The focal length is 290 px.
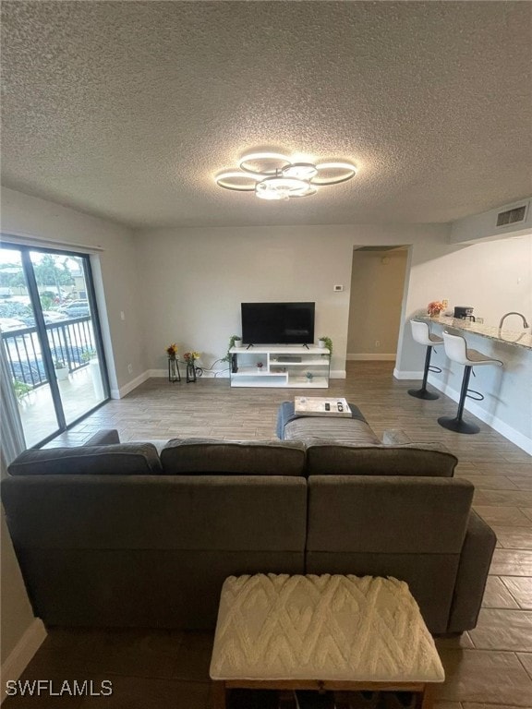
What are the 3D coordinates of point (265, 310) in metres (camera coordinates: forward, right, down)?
(4.59, -0.01, -0.70)

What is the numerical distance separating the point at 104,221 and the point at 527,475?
5.41 metres

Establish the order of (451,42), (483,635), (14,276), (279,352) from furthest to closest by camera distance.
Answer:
(279,352) → (14,276) → (483,635) → (451,42)

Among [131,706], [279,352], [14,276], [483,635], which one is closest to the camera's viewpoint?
[131,706]

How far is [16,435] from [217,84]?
2.81 m

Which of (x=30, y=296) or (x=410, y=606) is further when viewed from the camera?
(x=30, y=296)

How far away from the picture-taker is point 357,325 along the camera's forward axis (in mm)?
5848

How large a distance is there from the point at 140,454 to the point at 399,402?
363cm

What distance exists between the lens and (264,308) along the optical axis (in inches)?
181

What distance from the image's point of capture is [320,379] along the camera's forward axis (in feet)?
15.5

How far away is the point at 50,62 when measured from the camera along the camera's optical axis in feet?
3.37

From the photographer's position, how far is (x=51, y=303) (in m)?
3.18

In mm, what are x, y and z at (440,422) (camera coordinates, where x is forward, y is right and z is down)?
(3424, 2077, 810)

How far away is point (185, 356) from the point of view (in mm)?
4785

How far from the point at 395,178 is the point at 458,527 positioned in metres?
2.38

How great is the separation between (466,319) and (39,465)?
16.1 ft

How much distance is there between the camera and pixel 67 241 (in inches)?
123

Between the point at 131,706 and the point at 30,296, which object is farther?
the point at 30,296

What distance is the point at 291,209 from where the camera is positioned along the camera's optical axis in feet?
10.9

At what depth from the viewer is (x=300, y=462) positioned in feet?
4.28

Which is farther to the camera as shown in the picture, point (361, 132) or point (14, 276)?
point (14, 276)

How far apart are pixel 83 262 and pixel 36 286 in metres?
0.95

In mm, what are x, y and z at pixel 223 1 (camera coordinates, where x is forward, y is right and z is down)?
(802, -120, -987)
